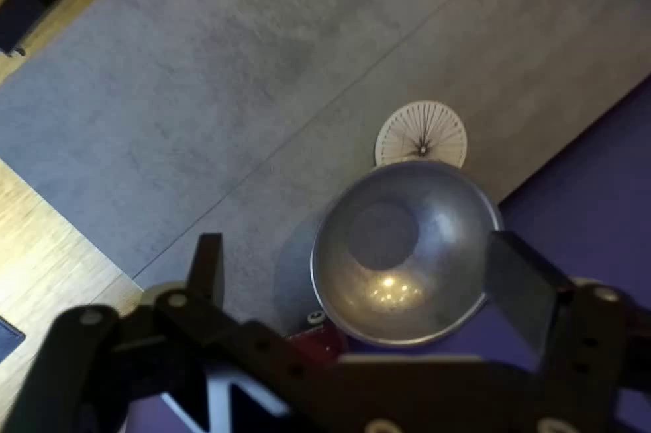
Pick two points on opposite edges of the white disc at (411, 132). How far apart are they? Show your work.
Physical size ≈ 9.5 cm
Opposite edges: (380, 132), (466, 134)
Size in pixels = sqrt((466 - 380)^2 + (134 - 132)^2) = 86 px
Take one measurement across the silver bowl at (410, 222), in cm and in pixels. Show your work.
Physical size ≈ 18.8 cm
Opposite edges: (381, 344), (425, 161)
Size in pixels = sqrt((425 - 381)^2 + (344 - 161)^2) = 188 px
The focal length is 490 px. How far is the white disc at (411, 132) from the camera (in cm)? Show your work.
Depth = focal length * physical size / size in pixels = 490 * 9.5 / 86 = 54.1 cm
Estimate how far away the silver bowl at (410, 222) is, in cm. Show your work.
Depth = focal length * physical size / size in pixels = 490 * 18.8 / 188 = 49.0 cm
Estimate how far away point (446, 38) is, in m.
0.507
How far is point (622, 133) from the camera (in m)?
0.549
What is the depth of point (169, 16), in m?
0.461
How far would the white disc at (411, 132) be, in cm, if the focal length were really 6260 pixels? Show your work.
Depth = focal length * physical size / size in pixels = 6260 * 9.5 / 86 = 691.5 cm
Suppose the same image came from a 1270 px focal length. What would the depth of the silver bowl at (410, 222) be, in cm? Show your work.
Depth = focal length * physical size / size in pixels = 1270 * 18.8 / 188 = 127.0 cm
